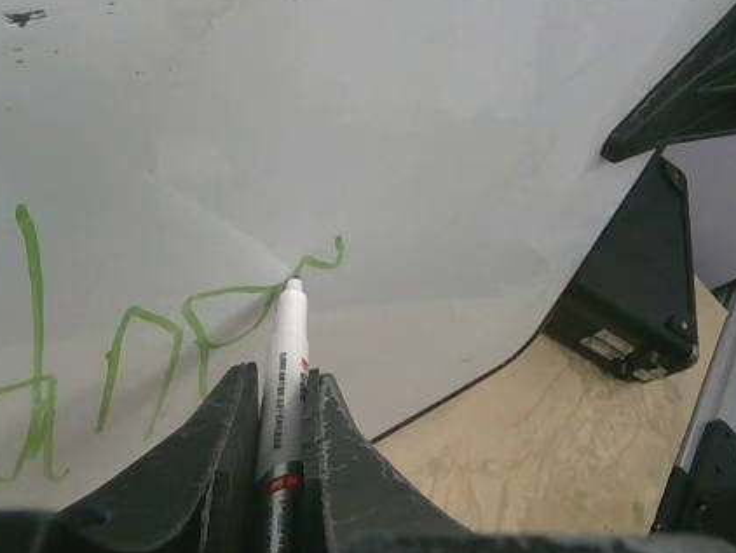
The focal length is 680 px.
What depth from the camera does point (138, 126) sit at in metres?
0.12

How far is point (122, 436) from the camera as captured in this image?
195 mm

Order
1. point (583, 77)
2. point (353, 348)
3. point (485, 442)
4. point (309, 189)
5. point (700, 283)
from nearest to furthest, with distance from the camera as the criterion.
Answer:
point (309, 189), point (583, 77), point (353, 348), point (485, 442), point (700, 283)

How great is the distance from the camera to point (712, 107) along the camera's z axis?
0.27 meters

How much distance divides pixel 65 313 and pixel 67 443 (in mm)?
55

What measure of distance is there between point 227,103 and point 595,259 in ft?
1.36

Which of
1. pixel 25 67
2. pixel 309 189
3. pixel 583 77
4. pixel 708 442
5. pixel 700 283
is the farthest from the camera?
pixel 700 283

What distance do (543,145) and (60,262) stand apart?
0.538 ft

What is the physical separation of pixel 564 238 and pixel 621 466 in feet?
0.87

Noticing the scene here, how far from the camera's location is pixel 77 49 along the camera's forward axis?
103 millimetres

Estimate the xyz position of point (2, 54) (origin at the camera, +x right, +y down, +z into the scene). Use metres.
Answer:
(-0.054, -0.033, 0.096)

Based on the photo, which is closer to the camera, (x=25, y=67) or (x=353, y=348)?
(x=25, y=67)

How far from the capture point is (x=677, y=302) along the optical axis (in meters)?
0.53

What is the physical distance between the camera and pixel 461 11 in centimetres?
15.6

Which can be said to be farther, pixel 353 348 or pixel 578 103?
pixel 353 348

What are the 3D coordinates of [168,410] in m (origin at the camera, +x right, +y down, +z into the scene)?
(-0.060, 0.040, 0.201)

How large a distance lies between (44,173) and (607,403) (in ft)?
1.62

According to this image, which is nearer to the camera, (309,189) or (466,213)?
(309,189)

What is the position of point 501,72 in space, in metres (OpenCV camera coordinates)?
(0.036, -0.055, 0.185)

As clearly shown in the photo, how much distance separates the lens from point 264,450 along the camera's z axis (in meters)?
0.10

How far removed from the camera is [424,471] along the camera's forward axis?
1.360 ft

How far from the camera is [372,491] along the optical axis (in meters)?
0.08

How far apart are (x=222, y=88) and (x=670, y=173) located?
563 mm
